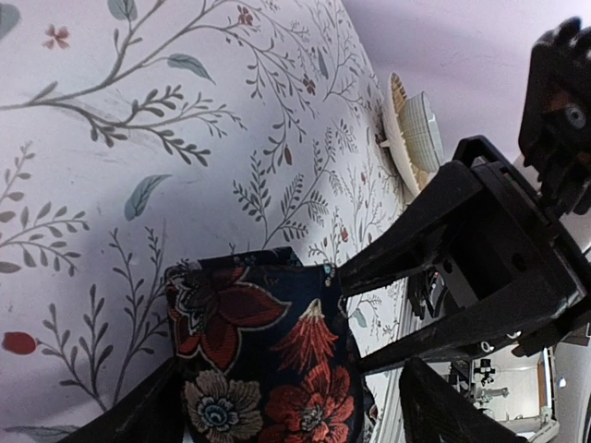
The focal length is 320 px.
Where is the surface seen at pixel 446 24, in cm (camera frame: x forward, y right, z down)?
(39.9, 24.7, -30.9)

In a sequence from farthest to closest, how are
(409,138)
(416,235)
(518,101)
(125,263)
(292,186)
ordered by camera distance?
1. (518,101)
2. (409,138)
3. (292,186)
4. (416,235)
5. (125,263)

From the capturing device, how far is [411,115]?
0.35 metres

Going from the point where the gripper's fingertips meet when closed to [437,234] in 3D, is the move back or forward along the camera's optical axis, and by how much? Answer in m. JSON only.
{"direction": "forward", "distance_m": 0.034}

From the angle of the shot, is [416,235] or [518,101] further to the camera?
[518,101]

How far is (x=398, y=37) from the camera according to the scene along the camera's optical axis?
441 millimetres

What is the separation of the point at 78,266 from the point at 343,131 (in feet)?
0.77

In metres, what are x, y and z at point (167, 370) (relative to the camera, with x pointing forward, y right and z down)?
(0.082, -0.038, 0.046)

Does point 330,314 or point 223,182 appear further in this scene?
point 223,182

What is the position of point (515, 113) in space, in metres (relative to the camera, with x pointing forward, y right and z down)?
(0.455, 0.407, -0.188)

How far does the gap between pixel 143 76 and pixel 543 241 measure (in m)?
0.17

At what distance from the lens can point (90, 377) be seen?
70 mm

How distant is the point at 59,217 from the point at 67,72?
0.154 feet

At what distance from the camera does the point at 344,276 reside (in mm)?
115

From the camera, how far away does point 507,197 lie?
4.21 inches

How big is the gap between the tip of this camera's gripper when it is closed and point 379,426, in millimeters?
215

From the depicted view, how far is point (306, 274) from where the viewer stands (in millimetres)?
78

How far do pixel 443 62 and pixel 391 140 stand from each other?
0.25 meters

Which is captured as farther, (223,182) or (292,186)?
(292,186)

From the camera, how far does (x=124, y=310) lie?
0.08m

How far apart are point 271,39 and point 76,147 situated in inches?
6.10

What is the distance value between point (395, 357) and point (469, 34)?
0.52 metres

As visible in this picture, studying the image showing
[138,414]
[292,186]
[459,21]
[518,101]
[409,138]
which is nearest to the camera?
[138,414]

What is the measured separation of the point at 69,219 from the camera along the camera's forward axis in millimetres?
75

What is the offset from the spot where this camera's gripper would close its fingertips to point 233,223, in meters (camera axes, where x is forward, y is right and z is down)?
(0.039, -0.026, -0.049)

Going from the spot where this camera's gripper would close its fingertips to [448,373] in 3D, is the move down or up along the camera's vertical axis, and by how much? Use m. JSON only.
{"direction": "down", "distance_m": 0.358}

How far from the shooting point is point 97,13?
84 millimetres
